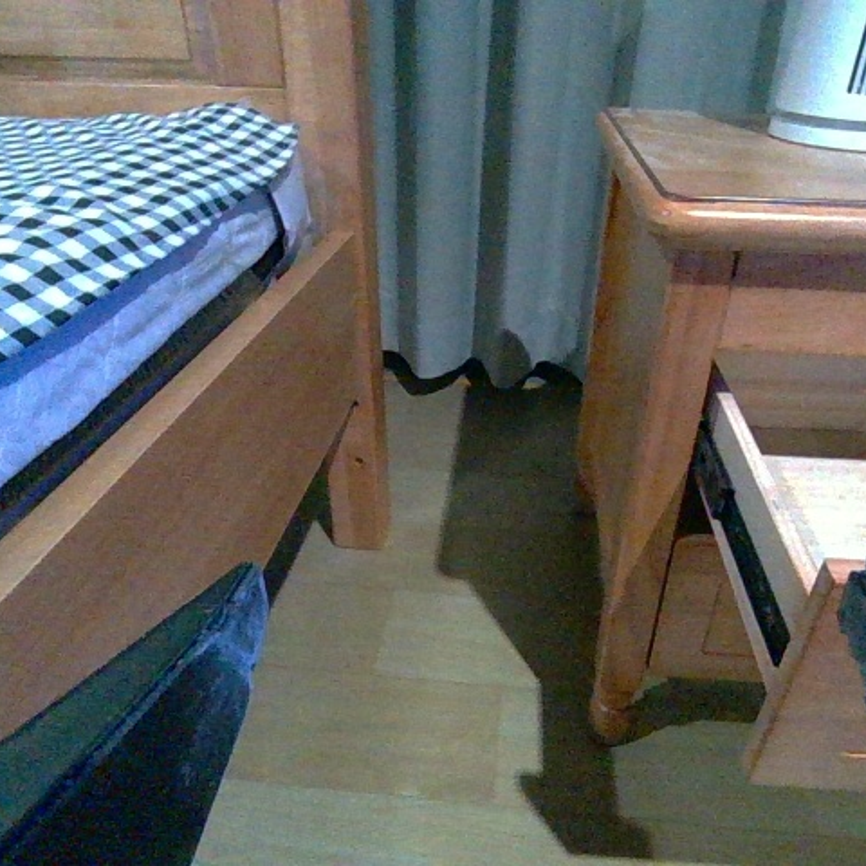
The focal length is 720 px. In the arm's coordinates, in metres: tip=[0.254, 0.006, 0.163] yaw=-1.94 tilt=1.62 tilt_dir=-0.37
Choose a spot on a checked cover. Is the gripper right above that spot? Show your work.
Checked cover: at (55, 217)
Spot straight below the gripper: below the image
Gap right in the image: about -0.205 m
Gap up in the image: about 0.259 m
Image right, in the arm's axes = (cos(yaw), sin(yaw)) = (cos(-1.94), sin(-1.94)) = (-0.361, -0.933)
Image up, in the arm's axes = (-sin(yaw), cos(yaw)) = (0.933, -0.361)
Move = gap right * image right + gap up * image up = -0.205 * (-0.361, -0.933) + 0.259 * (0.933, -0.361) = (0.316, 0.098) m
New position = tip + move = (0.254, 0.006) + (0.316, 0.098) = (0.570, 0.104) m
Distance to move = sqrt(0.316^2 + 0.098^2) = 0.331 m
Lined up (within 0.02 m)? 0.331 >= 0.02, so no
